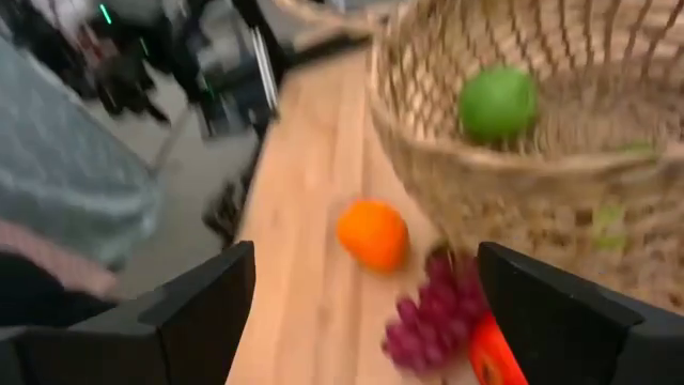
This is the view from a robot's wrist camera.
Which lies at a greater distance from the gripper's fingertips, the red-orange pepper seen at (x=497, y=357) or the basket seen at (x=554, y=194)?
red-orange pepper
Which side of the frame should the green fruit seen at (x=497, y=102) be slid toward to align with the gripper?
left
Which way does the basket seen at (x=554, y=194) need to move relative to the camera to reach the green fruit seen at (x=497, y=102), farther or closer?
farther
On screen, must the red-orange pepper seen at (x=497, y=357) move down or up to reach the green fruit seen at (x=497, y=102)?
up
